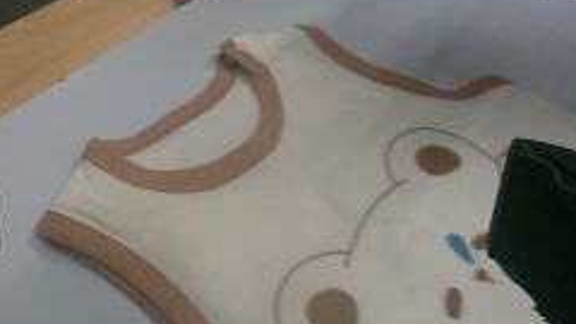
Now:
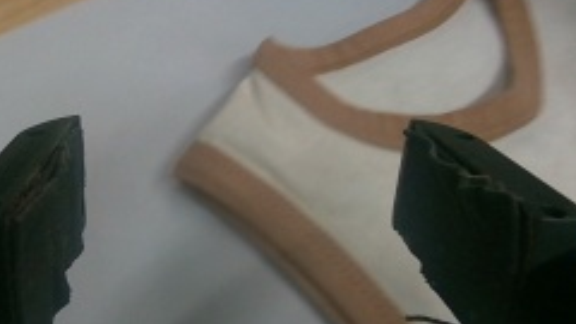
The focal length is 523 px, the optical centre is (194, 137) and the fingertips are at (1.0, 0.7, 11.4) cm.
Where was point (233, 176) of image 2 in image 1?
[71, 228]
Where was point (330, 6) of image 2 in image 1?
[141, 106]
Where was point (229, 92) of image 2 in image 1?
[69, 177]
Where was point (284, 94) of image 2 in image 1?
[104, 172]
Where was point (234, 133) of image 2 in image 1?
[70, 202]
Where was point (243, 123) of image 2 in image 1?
[76, 195]
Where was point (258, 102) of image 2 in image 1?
[87, 180]
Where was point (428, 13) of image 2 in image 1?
[206, 98]
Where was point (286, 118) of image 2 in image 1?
[106, 186]
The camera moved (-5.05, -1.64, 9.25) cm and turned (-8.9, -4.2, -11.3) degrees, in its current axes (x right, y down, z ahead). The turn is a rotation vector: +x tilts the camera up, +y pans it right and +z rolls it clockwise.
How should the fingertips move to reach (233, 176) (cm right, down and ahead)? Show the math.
Match in image 1: (71, 228)
Lens distortion: small
With the camera's turn undone = (71, 228) rotated by (8.9, 4.2, 11.3) degrees = (105, 124)
Disparity in x = 105 - 233 = -128 px
Pixels from centre = 105 - 194 = -89 px
Depth = (focal length × move right - pixels from centre × move ahead) / disparity = (523 × (-5.05) - (-89) × 9.25) / (-128) = (-2641.15 - (-823.25)) / (-128) = -1817.9 / (-128) = 14.2 cm
Right of the camera = (x - centre x) × depth / focal length = (233 - 194) × 14.2 / 523 = 1.1 cm
Down from the camera = (y - centre y) × depth / focal length = (176 - 137) × 14.2 / 523 = 1.1 cm
Offset = (right, down, depth) - fingertips = (1.1, 1.1, 14.2) - (1.0, 0.7, 11.4) = (0.1, 0.4, 2.8) cm
Between the fingers? no
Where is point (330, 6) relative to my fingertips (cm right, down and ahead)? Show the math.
Match in image 1: (141, 106)
Lens distortion: small
With the camera's turn undone = (141, 106) rotated by (8.9, 4.2, 11.3) degrees = (194, 18)
Disparity in x = 194 - 330 = -136 px
Pixels from centre = 194 - 194 = 0 px
Depth = (focal length × move right - pixels from centre × move ahead) / disparity = (523 × (-5.05) - 0 × 9.25) / (-136) = (-2641.15 - 0) / (-136) = -2641.15 / (-136) = 19.4 cm
Right of the camera = (x - centre x) × depth / focal length = (330 - 194) × 19.4 / 523 = 5.0 cm
Down from the camera = (y - centre y) × depth / focal length = (6 - 137) × 19.4 / 523 = -4.9 cm
Offset = (right, down, depth) - fingertips = (5.0, -4.9, 19.4) - (1.0, 0.7, 11.4) = (4.0, -5.6, 8.0) cm
Between the fingers? no
